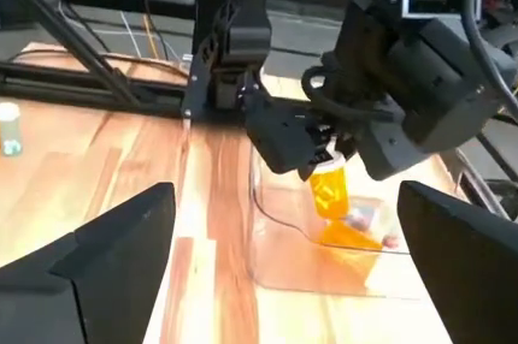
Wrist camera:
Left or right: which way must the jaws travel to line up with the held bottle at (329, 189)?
right
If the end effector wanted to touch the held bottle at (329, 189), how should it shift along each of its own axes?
right by 6.6 centimetres, down by 14.7 centimetres and forward by 26.5 centimetres
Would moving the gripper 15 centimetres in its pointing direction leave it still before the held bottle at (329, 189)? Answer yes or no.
yes
